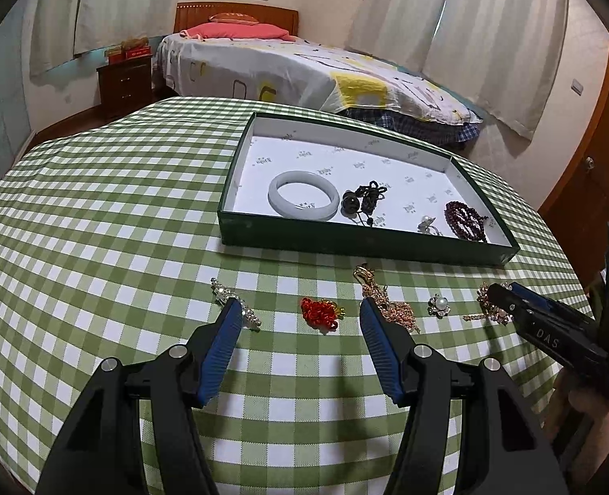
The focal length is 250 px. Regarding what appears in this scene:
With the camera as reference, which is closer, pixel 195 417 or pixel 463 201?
pixel 195 417

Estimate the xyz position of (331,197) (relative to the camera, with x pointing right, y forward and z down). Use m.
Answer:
(0.027, 0.246, -0.050)

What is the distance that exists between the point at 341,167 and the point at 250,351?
0.791 feet

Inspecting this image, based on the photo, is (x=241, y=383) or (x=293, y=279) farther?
(x=293, y=279)

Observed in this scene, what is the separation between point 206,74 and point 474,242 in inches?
46.59

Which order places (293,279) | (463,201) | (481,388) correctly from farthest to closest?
(463,201), (293,279), (481,388)

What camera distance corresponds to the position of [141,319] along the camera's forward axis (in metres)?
0.133

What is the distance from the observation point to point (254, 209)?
0.218 m

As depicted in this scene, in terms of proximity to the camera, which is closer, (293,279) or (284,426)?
(284,426)

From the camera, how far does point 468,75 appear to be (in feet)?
3.513

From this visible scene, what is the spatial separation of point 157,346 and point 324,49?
73.81 inches

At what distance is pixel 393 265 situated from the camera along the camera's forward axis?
208mm

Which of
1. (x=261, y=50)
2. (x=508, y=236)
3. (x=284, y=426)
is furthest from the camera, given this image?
(x=261, y=50)

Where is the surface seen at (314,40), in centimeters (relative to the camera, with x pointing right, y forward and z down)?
(11.8, 194.1, -217.1)

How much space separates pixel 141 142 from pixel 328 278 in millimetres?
306

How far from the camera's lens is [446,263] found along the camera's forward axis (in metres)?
0.222

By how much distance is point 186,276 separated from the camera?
162 millimetres

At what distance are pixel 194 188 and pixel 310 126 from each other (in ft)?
0.601

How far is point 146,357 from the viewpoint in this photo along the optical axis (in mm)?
118

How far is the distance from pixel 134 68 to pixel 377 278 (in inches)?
85.06

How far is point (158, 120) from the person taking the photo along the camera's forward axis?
0.332 meters

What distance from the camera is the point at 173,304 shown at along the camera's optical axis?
0.145 metres

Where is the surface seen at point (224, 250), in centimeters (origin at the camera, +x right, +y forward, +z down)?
(-6.1, 18.3, 0.3)
